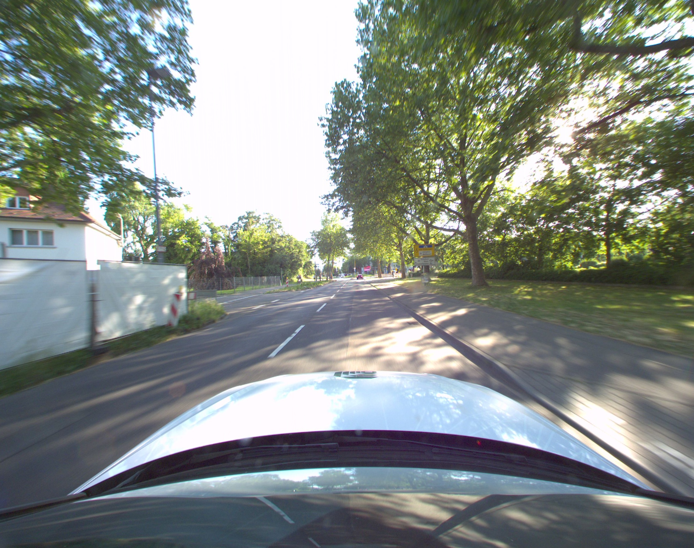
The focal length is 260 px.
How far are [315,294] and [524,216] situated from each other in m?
23.7

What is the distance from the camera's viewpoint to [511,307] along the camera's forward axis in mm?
9015

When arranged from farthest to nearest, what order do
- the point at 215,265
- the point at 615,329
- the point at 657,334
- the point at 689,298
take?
1. the point at 215,265
2. the point at 689,298
3. the point at 615,329
4. the point at 657,334

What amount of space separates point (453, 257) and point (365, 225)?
2058 centimetres

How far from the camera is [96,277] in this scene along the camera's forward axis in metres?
5.73

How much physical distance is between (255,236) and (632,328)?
58.8 meters

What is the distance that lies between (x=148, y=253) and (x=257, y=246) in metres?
22.1

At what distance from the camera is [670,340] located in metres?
4.62

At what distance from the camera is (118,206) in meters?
11.0

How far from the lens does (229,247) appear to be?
56066 millimetres

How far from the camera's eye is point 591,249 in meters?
21.9

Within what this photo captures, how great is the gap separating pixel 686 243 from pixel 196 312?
930 inches

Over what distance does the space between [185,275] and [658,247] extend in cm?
2300

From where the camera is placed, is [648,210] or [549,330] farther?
[648,210]

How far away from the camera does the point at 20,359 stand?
429 cm

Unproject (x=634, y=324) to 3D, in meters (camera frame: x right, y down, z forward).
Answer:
(6.26, 1.15, 5.75)

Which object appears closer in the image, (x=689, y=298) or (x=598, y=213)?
(x=689, y=298)

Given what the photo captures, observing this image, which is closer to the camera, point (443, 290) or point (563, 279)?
point (443, 290)

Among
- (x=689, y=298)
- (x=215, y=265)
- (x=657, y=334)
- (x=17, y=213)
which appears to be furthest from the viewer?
(x=215, y=265)

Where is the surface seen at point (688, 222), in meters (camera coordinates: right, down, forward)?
(16.66, -2.44, 12.86)

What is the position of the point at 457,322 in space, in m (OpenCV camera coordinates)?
(2.98, 1.38, 7.32)

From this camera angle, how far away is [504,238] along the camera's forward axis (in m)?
34.5

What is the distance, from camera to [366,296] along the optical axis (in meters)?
17.3
